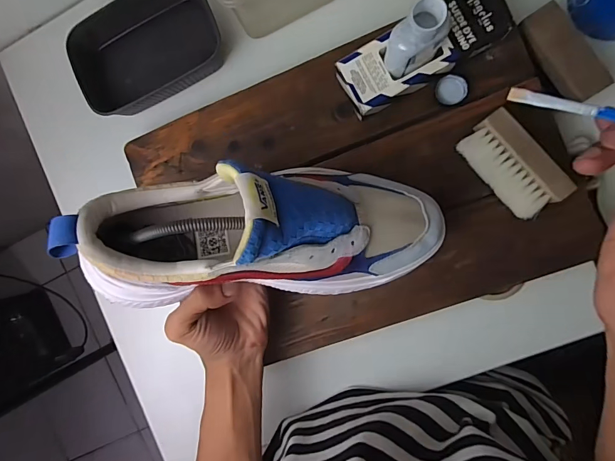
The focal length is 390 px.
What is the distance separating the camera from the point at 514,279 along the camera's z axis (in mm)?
385

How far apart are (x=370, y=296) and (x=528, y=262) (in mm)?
149

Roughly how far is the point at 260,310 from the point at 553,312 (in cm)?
30.3

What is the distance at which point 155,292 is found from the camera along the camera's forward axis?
0.979 feet

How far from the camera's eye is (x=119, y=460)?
4.916 feet

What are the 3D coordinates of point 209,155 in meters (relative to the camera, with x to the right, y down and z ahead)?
(-0.107, -0.082, 0.412)

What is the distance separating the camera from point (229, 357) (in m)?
0.343

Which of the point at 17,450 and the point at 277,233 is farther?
the point at 17,450

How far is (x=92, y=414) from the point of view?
1441 millimetres

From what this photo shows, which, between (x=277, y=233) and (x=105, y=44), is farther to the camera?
(x=105, y=44)

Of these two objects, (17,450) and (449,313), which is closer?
(449,313)

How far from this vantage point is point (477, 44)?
1.161 ft

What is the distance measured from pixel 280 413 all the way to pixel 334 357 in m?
0.093

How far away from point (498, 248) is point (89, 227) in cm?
35.5

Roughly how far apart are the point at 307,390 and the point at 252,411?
0.127m

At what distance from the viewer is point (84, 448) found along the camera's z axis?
4.696ft

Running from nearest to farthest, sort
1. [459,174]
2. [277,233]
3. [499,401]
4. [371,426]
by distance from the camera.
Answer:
1. [277,233]
2. [371,426]
3. [459,174]
4. [499,401]

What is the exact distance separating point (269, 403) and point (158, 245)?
0.838 feet

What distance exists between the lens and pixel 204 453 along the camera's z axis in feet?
1.194

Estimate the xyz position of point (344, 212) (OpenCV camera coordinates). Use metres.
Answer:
(0.027, -0.014, 0.289)

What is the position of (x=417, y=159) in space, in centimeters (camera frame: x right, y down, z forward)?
(10.8, -7.1, 39.4)

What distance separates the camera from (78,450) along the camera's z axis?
141.6 cm

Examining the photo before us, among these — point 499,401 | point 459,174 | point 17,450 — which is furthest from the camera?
point 17,450
